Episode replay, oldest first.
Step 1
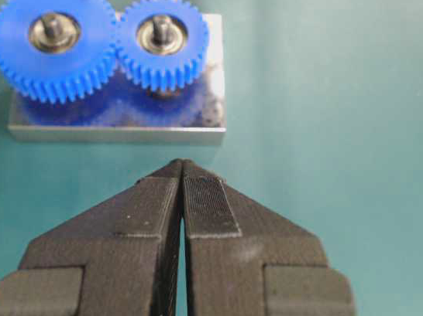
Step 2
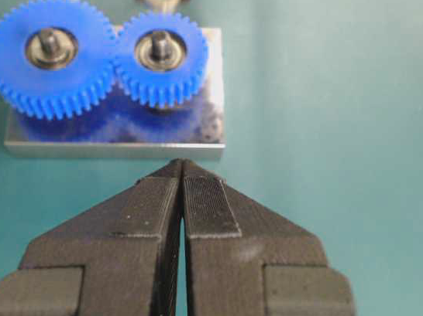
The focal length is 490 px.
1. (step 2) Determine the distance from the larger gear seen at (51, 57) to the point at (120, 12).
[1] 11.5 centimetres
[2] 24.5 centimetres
[1] 11.5 centimetres
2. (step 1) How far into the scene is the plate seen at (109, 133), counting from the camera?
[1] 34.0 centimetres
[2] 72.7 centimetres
[1] 34.0 centimetres
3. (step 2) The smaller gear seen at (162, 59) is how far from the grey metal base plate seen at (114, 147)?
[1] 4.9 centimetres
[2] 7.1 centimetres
[2] 7.1 centimetres
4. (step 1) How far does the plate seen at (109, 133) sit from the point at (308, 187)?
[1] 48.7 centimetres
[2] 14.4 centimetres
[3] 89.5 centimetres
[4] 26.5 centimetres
[2] 14.4 centimetres
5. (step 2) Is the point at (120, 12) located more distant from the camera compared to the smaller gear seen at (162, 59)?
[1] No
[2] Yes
[2] Yes
